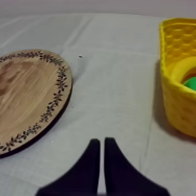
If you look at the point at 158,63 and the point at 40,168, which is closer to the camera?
the point at 40,168

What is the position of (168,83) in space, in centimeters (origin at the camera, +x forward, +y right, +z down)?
(23.6, 8.6, -1.8)

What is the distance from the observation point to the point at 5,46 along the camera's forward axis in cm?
53.9

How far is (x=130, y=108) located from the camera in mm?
341

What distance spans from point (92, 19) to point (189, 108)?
0.450 metres

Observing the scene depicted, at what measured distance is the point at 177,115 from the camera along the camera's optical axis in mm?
266

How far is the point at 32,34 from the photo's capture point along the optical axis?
1.845ft

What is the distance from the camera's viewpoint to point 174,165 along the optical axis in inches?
10.26

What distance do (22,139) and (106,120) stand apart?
140 millimetres

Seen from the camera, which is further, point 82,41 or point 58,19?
point 58,19

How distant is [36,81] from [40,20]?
319 millimetres

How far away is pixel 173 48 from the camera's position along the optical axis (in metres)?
0.365

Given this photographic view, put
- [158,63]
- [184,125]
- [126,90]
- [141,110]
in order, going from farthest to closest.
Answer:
[158,63], [126,90], [141,110], [184,125]

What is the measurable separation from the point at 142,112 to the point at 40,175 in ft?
0.624

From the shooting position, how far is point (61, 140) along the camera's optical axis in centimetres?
30.7

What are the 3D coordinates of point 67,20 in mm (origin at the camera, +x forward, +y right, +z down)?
(594, -95, -240)

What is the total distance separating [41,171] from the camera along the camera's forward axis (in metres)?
0.272
